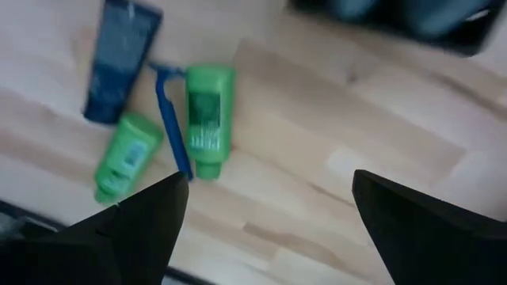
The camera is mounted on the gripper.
**Question:** Want the blue razor at (170, 127) farther from the image centre? Push it from which side, left or right?
**Answer:** right

**Question:** I want a half-size crop that excludes the dark flat tube at (120, 63). Which half do I discard, left or right?
**Answer:** left

**Question:** To get the dark flat tube at (120, 63) out of the picture by the shortest sideways route, do I slide it right or left?
**Answer:** left

